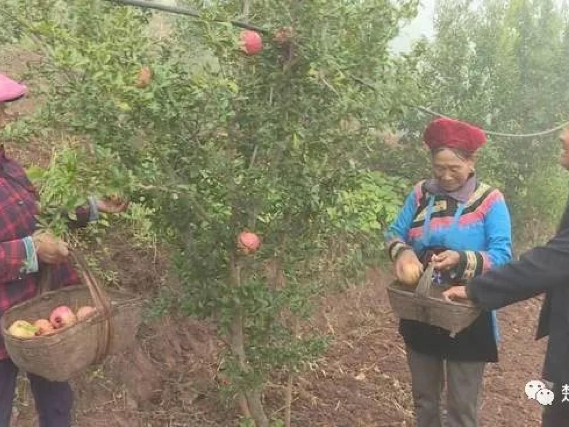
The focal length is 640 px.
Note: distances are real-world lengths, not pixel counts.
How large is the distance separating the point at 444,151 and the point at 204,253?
112 centimetres

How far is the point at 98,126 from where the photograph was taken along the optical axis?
2179mm

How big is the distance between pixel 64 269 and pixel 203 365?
5.16 feet

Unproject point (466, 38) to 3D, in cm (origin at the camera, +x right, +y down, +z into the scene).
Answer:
(179, -172, 633)

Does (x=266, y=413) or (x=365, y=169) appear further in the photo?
(x=266, y=413)

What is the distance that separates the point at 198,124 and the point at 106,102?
0.37 meters

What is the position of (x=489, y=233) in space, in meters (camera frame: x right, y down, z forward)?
(0.89, 0.09, 2.79)

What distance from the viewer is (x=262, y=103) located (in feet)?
8.14

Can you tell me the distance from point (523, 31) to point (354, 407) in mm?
4492

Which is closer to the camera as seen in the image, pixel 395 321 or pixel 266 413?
pixel 266 413

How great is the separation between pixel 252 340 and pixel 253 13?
1395mm

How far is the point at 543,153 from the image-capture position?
640cm

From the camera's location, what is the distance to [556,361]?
2656mm

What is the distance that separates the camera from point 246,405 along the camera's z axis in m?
3.09

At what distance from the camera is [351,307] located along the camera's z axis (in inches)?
214

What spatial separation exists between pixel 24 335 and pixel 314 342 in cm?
129

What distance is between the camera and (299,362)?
288 centimetres

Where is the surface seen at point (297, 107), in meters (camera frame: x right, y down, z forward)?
(0.05, -0.41, 2.46)

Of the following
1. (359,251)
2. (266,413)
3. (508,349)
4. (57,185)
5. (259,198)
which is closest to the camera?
(57,185)

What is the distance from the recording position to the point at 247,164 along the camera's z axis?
8.53ft

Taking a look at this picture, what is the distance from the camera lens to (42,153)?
4.75 m

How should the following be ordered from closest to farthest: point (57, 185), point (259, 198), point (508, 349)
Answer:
point (57, 185) → point (259, 198) → point (508, 349)

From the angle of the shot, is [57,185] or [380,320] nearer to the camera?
[57,185]
